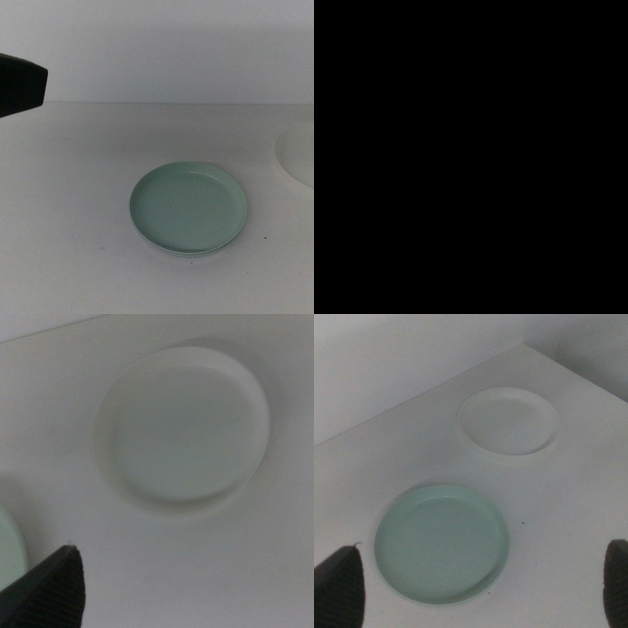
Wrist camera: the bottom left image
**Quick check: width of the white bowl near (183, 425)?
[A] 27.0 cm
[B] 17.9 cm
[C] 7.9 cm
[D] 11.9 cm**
B

